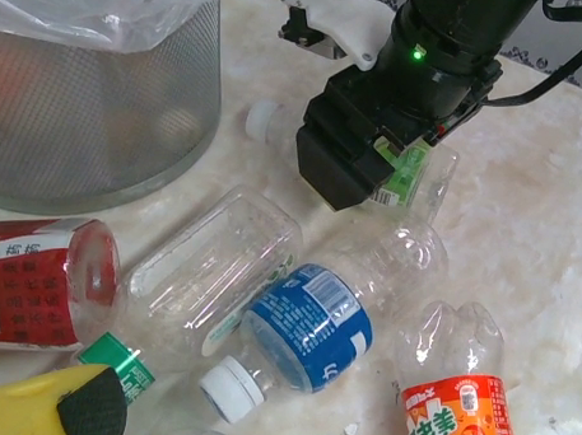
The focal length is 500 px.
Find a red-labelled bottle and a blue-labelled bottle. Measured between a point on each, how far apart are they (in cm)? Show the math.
Red-labelled bottle: pixel (26, 283), depth ≈ 24.7 cm
Blue-labelled bottle: pixel (305, 328), depth ≈ 26.3 cm
Gap across the image ≈ 14.0 cm
Depth gap = 26.3 - 24.7 = 1.6 cm
Distance = √(gap across the image² + depth gap²) = √(14.0² + 1.6²) = 14.1 cm
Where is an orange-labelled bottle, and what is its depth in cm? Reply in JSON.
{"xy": [457, 417], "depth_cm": 25.3}
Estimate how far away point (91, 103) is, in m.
0.281
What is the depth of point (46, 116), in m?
0.275
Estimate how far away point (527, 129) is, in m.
0.480
